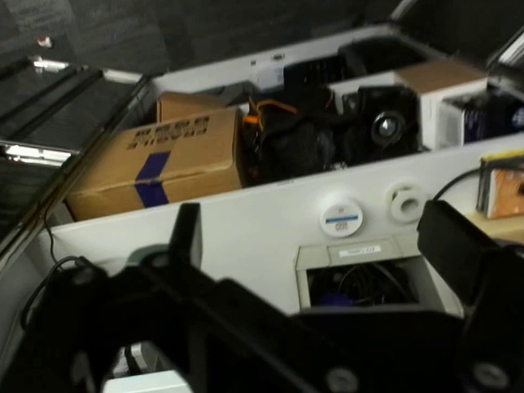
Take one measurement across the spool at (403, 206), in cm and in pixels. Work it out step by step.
True size ≈ 6.4 cm
Endpoints: (396, 221), (415, 185)
Size in pixels = √((415 - 396)² + (221 - 185)²) = 41 px
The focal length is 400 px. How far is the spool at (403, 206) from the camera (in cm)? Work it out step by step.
Depth = focal length · true size / size in pixels = 400 · 6.4 / 41 = 62.4 cm
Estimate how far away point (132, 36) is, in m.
1.520
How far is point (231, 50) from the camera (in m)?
1.545
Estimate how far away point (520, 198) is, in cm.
58.7
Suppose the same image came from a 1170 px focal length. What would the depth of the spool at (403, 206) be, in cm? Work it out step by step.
Depth = focal length · true size / size in pixels = 1170 · 6.4 / 41 = 182.6 cm
